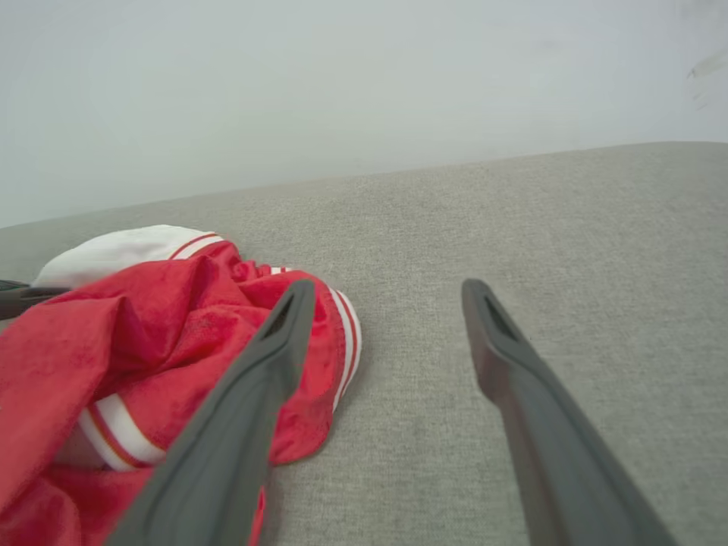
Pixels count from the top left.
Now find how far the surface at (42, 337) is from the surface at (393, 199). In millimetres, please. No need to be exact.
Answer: About 265 mm.
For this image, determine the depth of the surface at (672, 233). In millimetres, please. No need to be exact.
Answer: It's roughly 237 mm from the lens.
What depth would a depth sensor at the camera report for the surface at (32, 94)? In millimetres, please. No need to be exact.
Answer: Roughly 569 mm from the viewpoint.
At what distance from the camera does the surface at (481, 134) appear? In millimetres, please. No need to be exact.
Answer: Maybe 529 mm.
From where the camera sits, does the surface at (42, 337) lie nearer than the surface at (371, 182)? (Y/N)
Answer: Y
